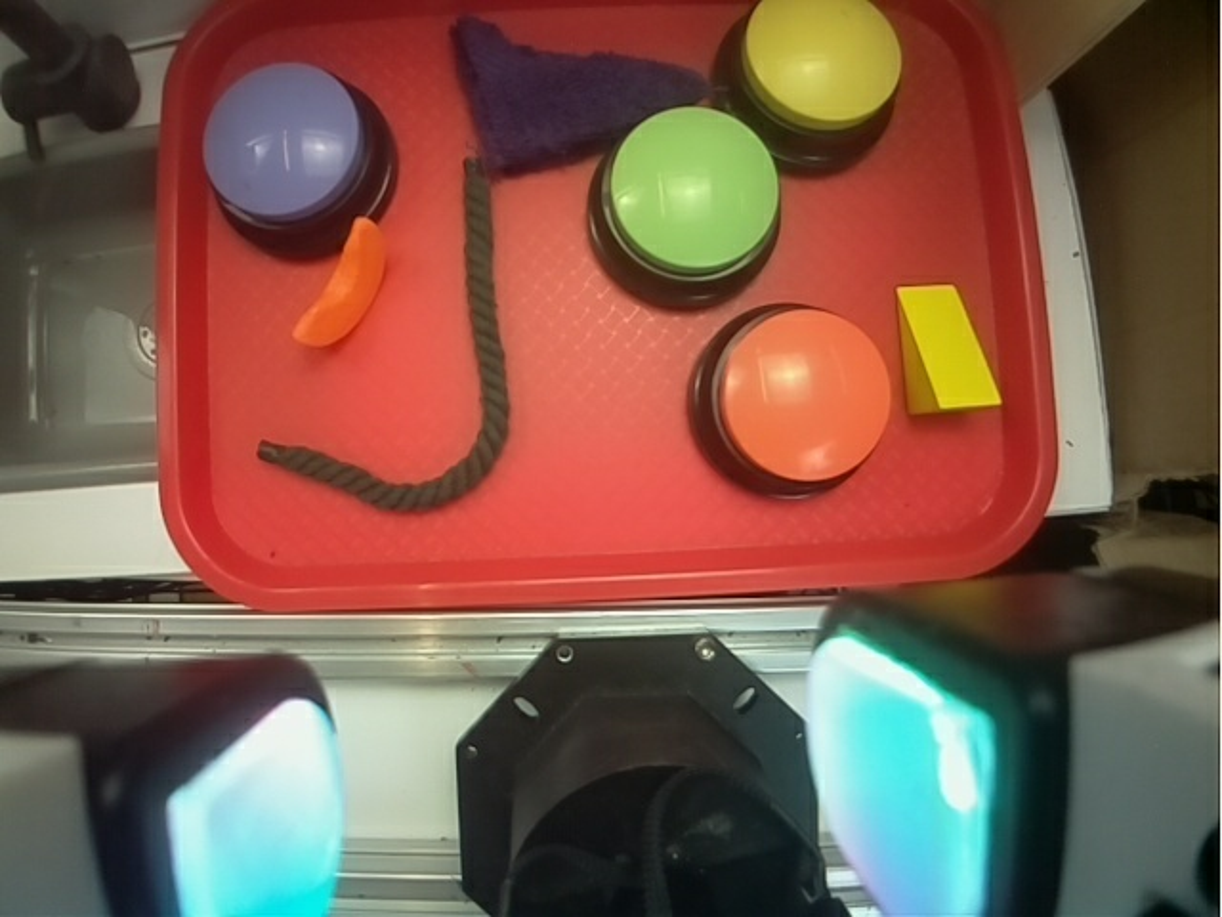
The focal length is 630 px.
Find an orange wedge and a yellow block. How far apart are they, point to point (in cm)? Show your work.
Orange wedge: pixel (342, 298), depth: about 26.1 cm
Yellow block: pixel (948, 350), depth: about 28.0 cm
Offset across the image: about 26.8 cm
Depth offset = 28.0 - 26.1 = 1.9 cm
Straight-line distance = sqrt(offset across the image^2 + depth offset^2) = sqrt(26.8^2 + 1.9^2) = 26.9 cm
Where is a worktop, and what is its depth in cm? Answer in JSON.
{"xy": [411, 763], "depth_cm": 27.2}
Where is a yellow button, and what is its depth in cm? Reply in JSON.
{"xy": [823, 58], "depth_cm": 26.1}
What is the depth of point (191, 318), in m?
0.27
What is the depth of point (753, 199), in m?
0.26
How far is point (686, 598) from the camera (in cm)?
27.7
